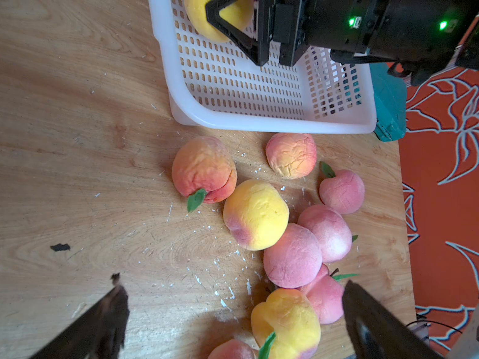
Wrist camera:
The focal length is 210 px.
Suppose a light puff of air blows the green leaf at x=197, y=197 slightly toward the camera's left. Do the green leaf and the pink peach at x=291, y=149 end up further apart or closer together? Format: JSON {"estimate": "further apart"}
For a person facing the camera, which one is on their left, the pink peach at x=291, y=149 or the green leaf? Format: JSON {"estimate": "the pink peach"}
